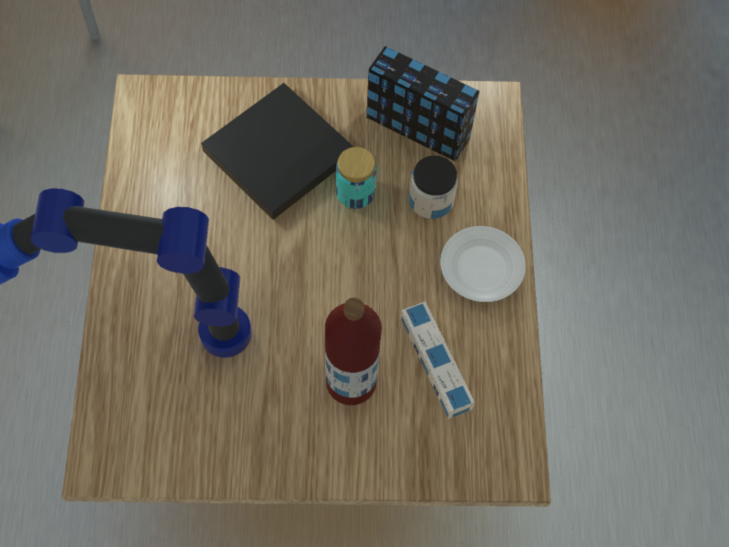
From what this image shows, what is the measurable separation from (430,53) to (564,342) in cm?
91.5

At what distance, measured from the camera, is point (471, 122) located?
202.3 centimetres

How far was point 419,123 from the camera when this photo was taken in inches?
79.64

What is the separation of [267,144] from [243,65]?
97.9 cm

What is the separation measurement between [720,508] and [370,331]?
1.220m

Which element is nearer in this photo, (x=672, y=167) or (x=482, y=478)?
(x=482, y=478)

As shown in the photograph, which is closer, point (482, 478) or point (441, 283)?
point (482, 478)

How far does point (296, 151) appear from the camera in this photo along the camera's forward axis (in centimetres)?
203.2

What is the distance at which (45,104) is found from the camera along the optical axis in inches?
113.23

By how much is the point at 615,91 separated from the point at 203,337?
1.574 metres

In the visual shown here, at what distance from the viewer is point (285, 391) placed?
6.074ft

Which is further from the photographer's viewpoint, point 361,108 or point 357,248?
point 361,108

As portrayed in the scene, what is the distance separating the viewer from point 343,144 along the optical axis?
2042 millimetres

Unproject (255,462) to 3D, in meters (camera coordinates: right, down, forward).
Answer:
(-0.182, 0.316, 1.794)

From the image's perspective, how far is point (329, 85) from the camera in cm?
213.9

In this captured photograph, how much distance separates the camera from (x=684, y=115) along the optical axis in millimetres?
2910

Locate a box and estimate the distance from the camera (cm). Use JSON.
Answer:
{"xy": [277, 149], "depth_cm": 203.3}

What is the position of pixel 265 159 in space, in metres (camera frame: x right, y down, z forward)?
(-0.186, -0.214, 2.022)
